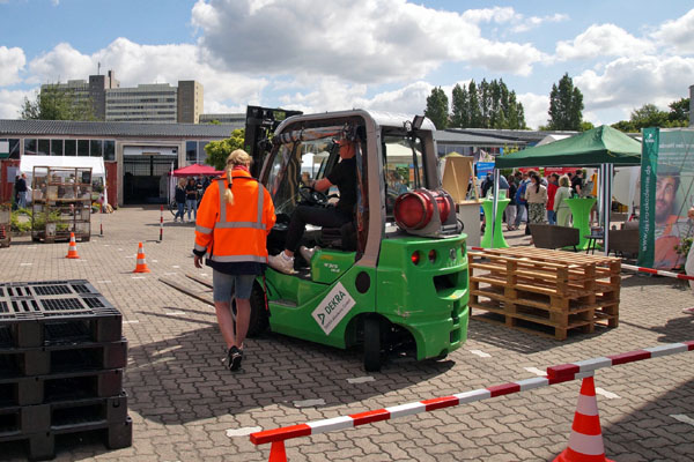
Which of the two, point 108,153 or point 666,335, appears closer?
point 666,335

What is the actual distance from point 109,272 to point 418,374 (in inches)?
326

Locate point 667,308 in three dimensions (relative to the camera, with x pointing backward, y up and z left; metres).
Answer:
(-9.21, -1.11, -4.56)

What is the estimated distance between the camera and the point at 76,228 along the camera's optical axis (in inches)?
736

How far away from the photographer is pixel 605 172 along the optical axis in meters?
13.5

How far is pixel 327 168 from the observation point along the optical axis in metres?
7.30

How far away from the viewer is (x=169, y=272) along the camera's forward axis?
1245 cm

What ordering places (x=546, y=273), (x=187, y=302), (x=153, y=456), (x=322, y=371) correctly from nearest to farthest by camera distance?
(x=153, y=456) → (x=322, y=371) → (x=546, y=273) → (x=187, y=302)

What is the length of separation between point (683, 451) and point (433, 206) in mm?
2724

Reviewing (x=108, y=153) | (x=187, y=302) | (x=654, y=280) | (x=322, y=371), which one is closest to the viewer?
(x=322, y=371)

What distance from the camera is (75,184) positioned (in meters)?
19.1

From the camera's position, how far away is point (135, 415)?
4.79 m

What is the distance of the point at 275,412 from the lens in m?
4.88

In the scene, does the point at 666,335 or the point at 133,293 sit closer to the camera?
the point at 666,335

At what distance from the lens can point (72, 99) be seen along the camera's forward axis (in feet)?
255

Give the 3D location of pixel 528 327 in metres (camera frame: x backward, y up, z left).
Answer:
(-7.99, -1.19, -2.23)

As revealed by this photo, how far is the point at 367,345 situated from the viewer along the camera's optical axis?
589 cm

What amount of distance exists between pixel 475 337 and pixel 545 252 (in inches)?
77.0

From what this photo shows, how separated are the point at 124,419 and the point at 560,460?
2.74 meters

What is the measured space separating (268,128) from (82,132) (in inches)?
1620

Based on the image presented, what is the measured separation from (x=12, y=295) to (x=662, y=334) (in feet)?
22.7

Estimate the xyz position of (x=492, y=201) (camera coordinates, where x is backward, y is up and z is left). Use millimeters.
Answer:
(-15672, 712, -3506)

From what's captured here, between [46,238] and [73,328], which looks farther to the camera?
[46,238]
